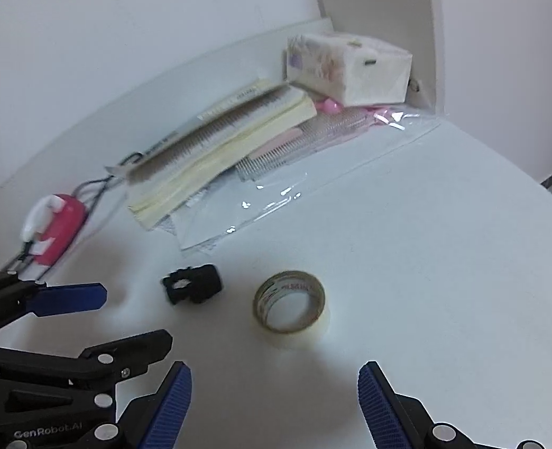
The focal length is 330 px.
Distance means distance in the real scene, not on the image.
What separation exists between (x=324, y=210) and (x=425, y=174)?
9.1cm

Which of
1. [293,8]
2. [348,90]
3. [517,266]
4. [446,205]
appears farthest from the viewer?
[293,8]

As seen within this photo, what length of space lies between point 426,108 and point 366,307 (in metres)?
0.24

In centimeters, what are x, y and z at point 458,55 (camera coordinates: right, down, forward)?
(37.7, -37.8, 54.6)

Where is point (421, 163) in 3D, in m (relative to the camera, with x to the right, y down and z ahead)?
(0.122, -0.055, 0.254)

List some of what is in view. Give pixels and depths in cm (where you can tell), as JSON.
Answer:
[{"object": "tissue pack", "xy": [346, 65], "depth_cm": 28.2}, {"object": "thick open book", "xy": [219, 139], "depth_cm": 28.0}, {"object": "black hair scrunchie", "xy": [192, 283]}, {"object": "white table", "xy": [483, 256], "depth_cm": 18.1}]

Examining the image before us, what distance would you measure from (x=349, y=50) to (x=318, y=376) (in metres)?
0.28

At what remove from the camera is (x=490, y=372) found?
0.13m

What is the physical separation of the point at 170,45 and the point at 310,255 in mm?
319

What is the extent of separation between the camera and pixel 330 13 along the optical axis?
37.2 centimetres

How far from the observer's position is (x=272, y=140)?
271 mm

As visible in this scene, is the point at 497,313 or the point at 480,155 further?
the point at 480,155

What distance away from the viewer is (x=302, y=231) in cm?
22.9

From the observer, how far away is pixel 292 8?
1.225 feet

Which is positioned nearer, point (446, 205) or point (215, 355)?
point (215, 355)

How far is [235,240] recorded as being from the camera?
0.24 meters

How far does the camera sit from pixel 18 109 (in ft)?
0.98

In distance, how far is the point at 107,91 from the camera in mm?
343
